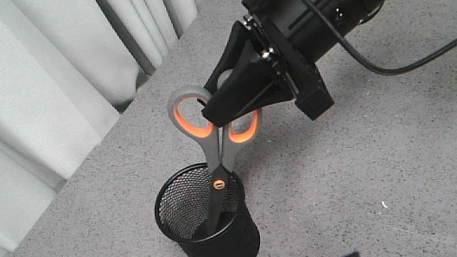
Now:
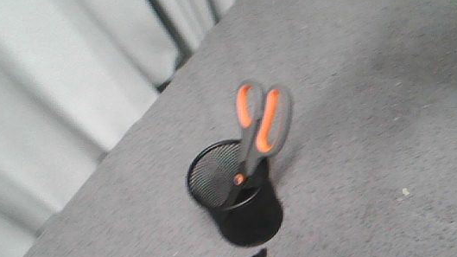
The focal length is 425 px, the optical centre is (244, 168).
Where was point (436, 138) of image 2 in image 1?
[411, 148]
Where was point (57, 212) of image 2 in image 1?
[11, 250]
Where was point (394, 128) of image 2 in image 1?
[367, 139]
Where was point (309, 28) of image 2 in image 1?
hidden
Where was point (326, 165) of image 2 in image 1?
[301, 181]
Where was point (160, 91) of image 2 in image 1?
[121, 111]
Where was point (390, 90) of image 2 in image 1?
[360, 100]
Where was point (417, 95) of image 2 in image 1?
[388, 104]
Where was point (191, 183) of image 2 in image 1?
[160, 214]
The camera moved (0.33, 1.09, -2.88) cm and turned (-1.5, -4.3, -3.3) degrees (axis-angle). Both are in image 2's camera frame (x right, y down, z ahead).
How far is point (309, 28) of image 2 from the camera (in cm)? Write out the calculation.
Match in image 1: hidden, so can't triangulate
Estimated depth: about 68.5 cm
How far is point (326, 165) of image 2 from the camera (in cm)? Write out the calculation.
Match in image 1: (301, 181)
Lens distortion: small
Corrected for the turn = (301, 181) rotated by (1.5, 4.3, 3.3) degrees = (333, 174)
Shift in y = 174 - 165 = 9 px, too small to triangulate
Estimated depth: about 52.7 cm
